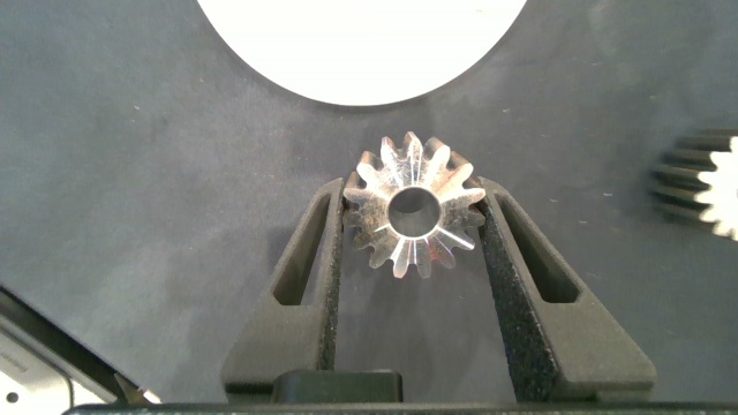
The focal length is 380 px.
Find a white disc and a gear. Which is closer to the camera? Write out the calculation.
White disc: pixel (360, 52), depth ≈ 14.2 cm
Gear: pixel (411, 174), depth ≈ 10.6 cm
Compare the depths: 10.6 < 14.2
Answer: gear
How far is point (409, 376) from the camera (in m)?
0.181
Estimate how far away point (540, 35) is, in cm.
14.6
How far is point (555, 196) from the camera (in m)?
0.160
